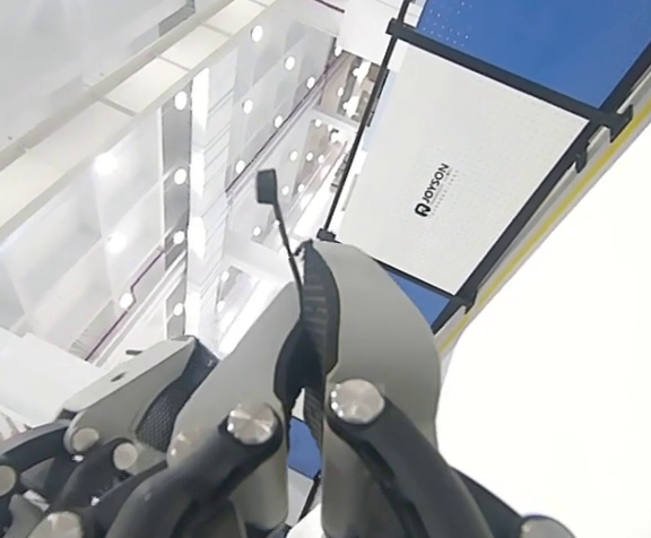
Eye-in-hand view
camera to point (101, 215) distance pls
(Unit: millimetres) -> Somewhere near 7859 mm.
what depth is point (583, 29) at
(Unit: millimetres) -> 2167 mm.
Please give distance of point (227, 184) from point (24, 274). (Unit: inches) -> Somewhere around 162 in.
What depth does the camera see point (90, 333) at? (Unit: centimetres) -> It's about 847 cm away.
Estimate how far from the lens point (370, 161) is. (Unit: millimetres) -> Approximately 2855 mm.
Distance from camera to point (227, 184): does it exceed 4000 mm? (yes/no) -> Yes
